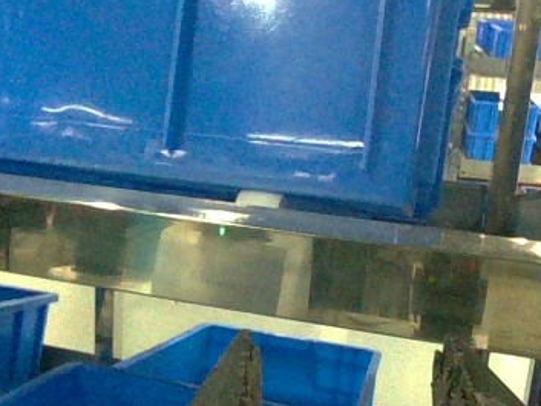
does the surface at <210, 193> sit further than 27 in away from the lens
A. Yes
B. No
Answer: B
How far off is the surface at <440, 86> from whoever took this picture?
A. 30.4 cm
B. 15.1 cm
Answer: A
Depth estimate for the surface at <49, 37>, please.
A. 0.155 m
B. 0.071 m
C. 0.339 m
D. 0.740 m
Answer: C
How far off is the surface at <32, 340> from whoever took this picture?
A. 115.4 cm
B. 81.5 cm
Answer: A
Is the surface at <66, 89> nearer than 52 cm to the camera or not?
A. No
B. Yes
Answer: B
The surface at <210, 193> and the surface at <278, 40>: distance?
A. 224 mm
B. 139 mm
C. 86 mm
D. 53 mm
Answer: C
